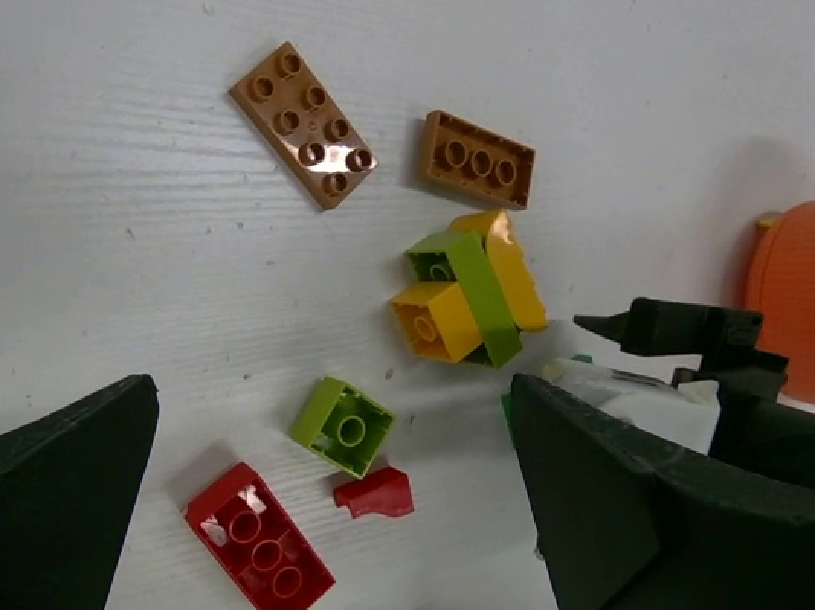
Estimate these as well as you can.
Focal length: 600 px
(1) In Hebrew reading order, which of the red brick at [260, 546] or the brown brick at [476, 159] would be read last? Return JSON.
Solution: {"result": "the red brick"}
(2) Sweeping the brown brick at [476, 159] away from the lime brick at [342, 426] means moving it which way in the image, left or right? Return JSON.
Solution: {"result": "right"}
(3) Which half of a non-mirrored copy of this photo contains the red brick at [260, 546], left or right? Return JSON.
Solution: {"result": "left"}
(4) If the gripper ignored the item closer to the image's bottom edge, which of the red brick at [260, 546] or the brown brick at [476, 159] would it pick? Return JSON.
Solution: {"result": "the brown brick"}
